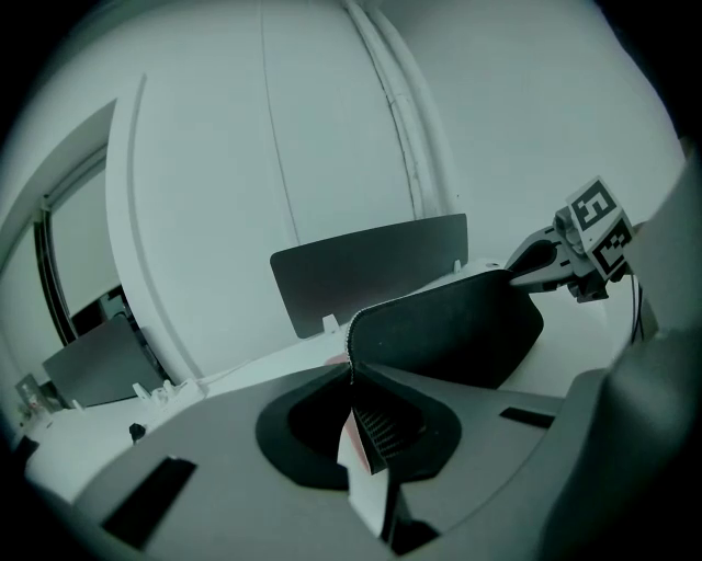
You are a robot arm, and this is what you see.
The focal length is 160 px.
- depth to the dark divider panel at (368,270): 0.463 m
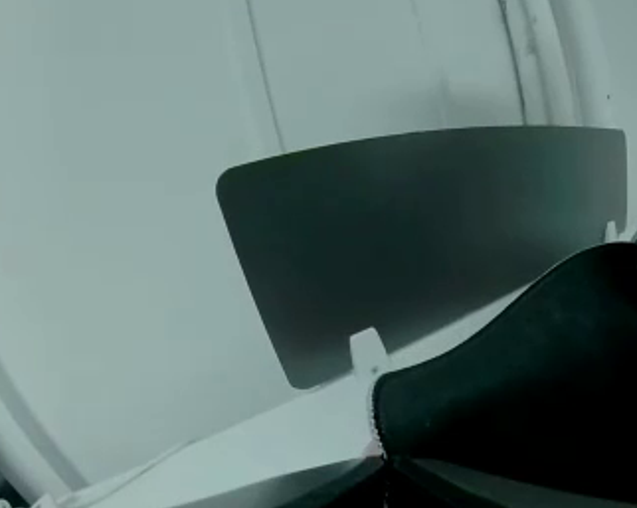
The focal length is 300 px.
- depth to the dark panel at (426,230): 0.328 m
